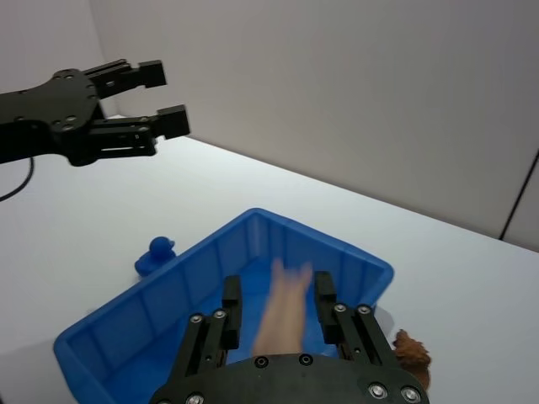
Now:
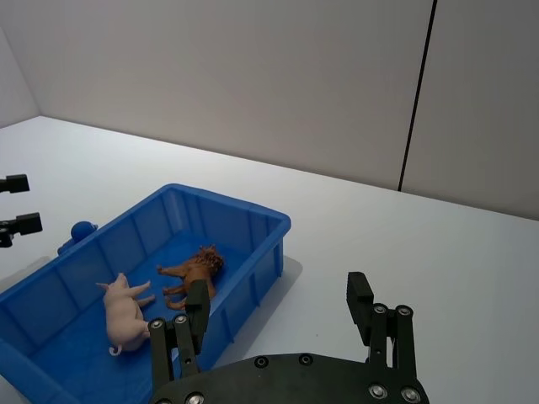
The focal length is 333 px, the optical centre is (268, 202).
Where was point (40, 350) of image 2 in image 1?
[116, 374]
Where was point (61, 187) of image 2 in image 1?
[137, 191]
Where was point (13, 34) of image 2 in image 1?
[107, 37]
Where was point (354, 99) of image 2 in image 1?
[462, 133]
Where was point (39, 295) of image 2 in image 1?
[122, 318]
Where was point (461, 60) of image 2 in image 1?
out of view
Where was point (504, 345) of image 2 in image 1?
out of view
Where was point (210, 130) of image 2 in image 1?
[288, 147]
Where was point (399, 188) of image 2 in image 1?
[501, 237]
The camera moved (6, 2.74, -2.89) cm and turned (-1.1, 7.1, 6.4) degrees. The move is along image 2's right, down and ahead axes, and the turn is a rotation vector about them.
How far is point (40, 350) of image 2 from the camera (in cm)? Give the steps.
Match in image 1: (116, 374)
Lens distortion: small
Without the rotation = (116, 374) rotated by (1.1, -7.1, -6.4) degrees = (86, 396)
Shift in x = 86 - 40 = 46 px
Pixels from centre = 86 - 268 = -182 px
Depth = (focal length × move right - pixels from centre × move ahead) / shift = (333 × 6 - (-182) × (-2.89)) / 46 = (1998 - 525.98) / 46 = 1472.02 / 46 = 32.0 cm
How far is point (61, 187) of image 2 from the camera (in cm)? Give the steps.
Match in image 1: (137, 191)
Lens distortion: small
Without the rotation = (137, 191) rotated by (1.1, -7.1, -6.4) degrees = (86, 202)
Shift in x = 86 - 61 = 25 px
Pixels from centre = 86 - 268 = -182 px
Depth = (focal length × move right - pixels from centre × move ahead) / shift = (333 × 6 - (-182) × (-2.89)) / 25 = (1998 - 525.98) / 25 = 1472.02 / 25 = 58.9 cm
